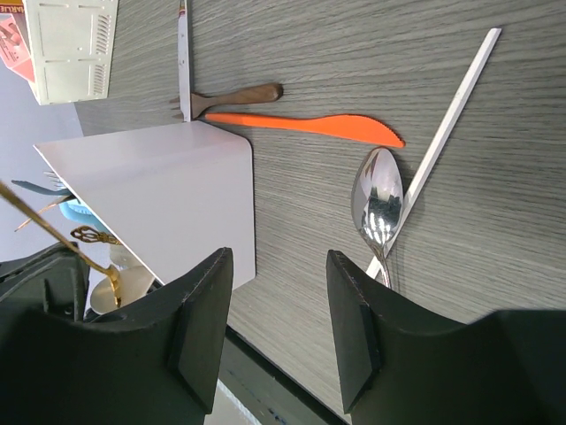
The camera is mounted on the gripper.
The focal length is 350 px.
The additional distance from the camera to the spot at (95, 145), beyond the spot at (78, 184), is 5.0 centimetres.
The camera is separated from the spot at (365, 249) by 22.1 centimetres.
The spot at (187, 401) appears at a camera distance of 8.2 centimetres.
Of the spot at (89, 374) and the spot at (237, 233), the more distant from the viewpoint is the spot at (237, 233).
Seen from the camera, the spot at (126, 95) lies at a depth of 45.1 centimetres.
